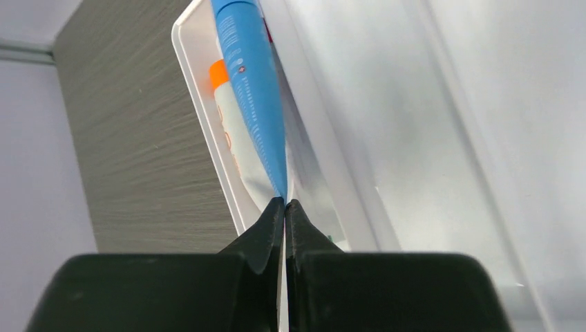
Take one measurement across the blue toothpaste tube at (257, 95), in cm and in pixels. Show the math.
Real size ≈ 2.3 cm
Edges: (237, 101), (279, 90)
Size in the image = √((279 − 237)² + (101 − 90)²) = 43 px
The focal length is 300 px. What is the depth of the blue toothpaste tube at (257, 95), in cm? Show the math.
Depth = focal length × real size ÷ size in the image = 300 × 2.3 ÷ 43 = 16.0 cm
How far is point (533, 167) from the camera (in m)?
0.144
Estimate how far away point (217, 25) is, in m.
0.181
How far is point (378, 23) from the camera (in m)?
0.179
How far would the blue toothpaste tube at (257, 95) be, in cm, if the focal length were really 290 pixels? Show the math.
Depth = focal length × real size ÷ size in the image = 290 × 2.3 ÷ 43 = 15.5 cm
